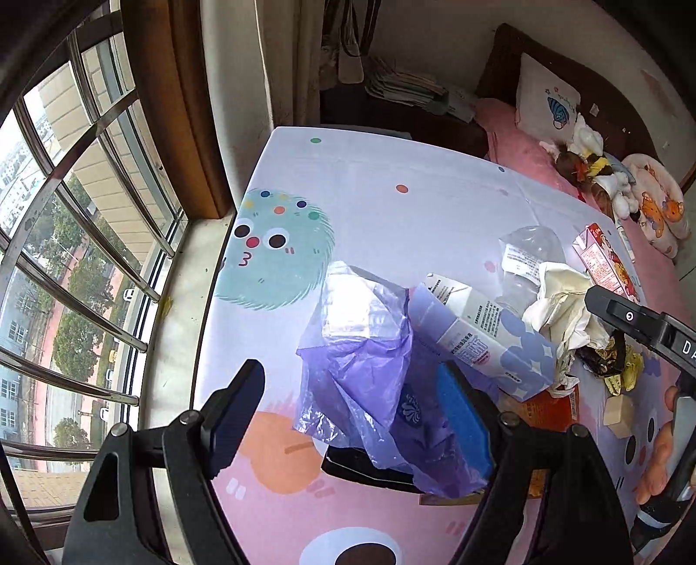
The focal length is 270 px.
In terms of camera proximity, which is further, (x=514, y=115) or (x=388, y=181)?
(x=514, y=115)

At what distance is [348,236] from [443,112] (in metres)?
0.827

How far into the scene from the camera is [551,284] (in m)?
0.152

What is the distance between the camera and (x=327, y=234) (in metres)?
0.213

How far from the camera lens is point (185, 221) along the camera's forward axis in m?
0.582

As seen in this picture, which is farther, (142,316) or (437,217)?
(142,316)

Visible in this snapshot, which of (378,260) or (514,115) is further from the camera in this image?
(514,115)

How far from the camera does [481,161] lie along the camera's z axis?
302mm

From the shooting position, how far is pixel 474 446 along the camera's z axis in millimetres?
69

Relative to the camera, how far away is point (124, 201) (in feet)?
1.139

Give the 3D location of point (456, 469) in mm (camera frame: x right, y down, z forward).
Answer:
(55, 88, 106)

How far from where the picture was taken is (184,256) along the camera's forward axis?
57.2cm

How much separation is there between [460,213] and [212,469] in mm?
277

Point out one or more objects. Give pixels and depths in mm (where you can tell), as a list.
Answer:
- crumpled purple plastic bag [361, 370]: 113 mm
- cartoon-print table cover [392, 217]: 229 mm
- lilac-and-white carton [483, 335]: 142 mm
- barred window [65, 261]
- small beige block [620, 411]

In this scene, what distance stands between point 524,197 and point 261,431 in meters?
0.386

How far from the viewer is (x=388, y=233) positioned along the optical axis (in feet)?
0.725

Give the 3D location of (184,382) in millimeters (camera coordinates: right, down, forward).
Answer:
(-328, 178, 450)

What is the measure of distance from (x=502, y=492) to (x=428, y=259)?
190mm
